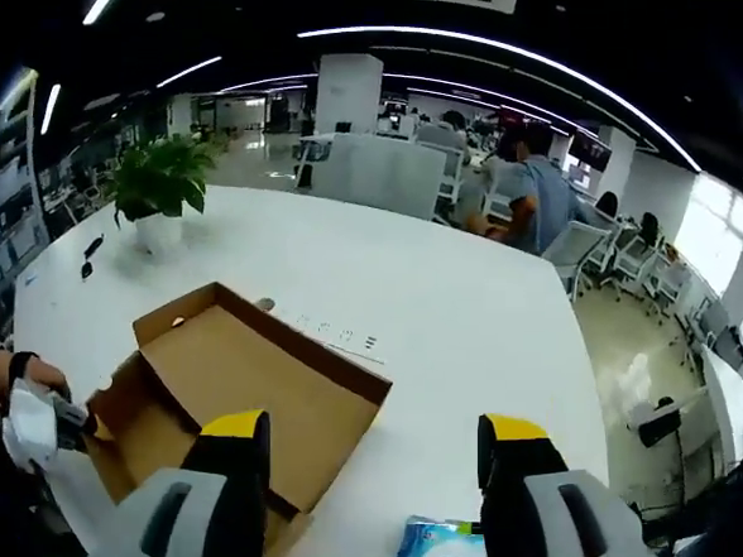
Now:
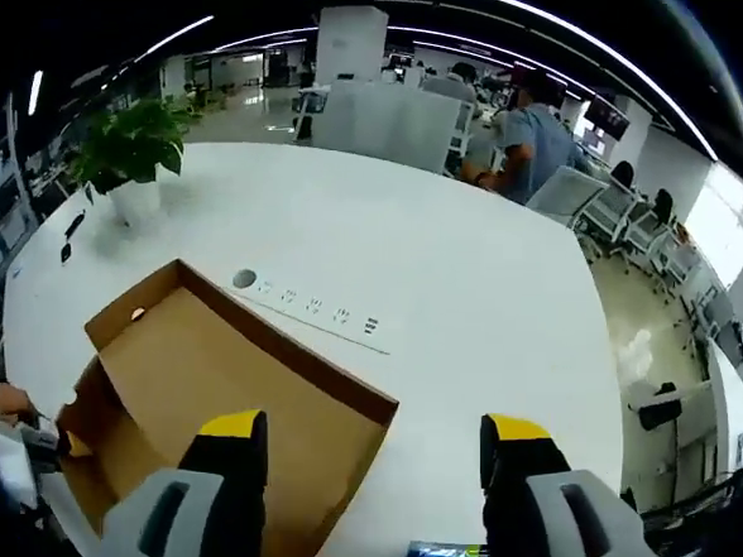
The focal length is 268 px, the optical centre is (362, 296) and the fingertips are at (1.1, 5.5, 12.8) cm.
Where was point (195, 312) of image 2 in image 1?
[228, 324]
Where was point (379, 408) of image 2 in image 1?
[376, 389]
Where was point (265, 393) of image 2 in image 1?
[289, 382]
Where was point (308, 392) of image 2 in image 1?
[321, 382]
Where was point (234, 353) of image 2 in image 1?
[264, 353]
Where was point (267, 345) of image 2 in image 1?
[291, 347]
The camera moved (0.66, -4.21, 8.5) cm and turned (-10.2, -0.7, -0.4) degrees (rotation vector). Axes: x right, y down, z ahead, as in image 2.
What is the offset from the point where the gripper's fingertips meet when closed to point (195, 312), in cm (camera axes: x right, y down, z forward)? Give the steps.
Match in image 1: (228, 324)
Lens distortion: too large to triangulate
Estimated depth ≈ 26.4 cm
Right of the camera ≈ -19.3 cm
Down from the camera ≈ 1.9 cm
From the fingertips = (right, down, depth) − fingertips = (-19.3, 1.9, 26.4) − (1.1, 5.5, 12.8) = (-20.4, -3.6, 13.6) cm
Would closing now pinch that exact spot? no
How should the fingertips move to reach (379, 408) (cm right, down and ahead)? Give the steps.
Match in image 1: (376, 389)
Lens distortion: small
Without the rotation = (376, 389) rotated by (10.2, 0.7, 0.4) degrees = (378, 338)
Parallax in y = 338 − 408 = -70 px
Pixels from centre = 338 − 296 = 42 px
Depth = (focal length × move down − pixels from centre × move ahead) ÷ parallax = (268 × (-4.21) − 42 × 8.5) ÷ (-70) = (-1128.28 − 357) ÷ (-70) = -1485.28 ÷ (-70) = 21.2 cm
Right of the camera ≈ 1.5 cm
Down from the camera ≈ 9.5 cm
From the fingertips = (right, down, depth) − fingertips = (1.5, 9.5, 21.2) − (1.1, 5.5, 12.8) = (0.4, 4.0, 8.4) cm
Would closing now pinch that exact spot? no
